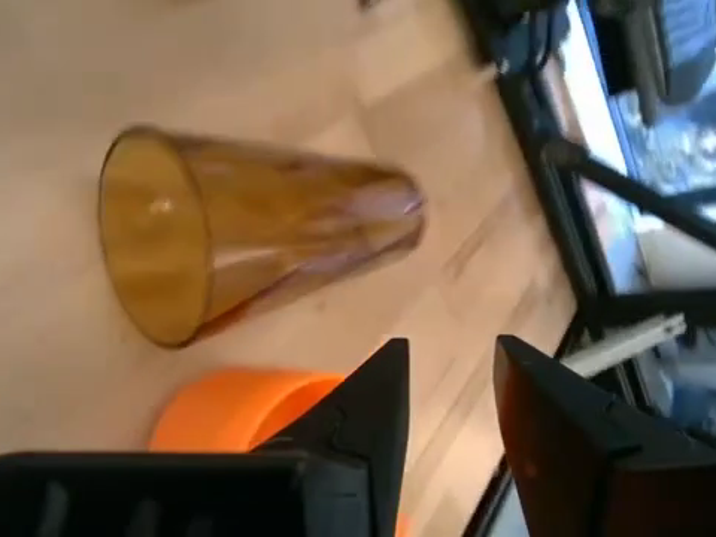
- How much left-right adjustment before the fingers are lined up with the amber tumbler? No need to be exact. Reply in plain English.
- That's 69 mm to the left.
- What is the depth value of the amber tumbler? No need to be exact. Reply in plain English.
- Depth: 182 mm.
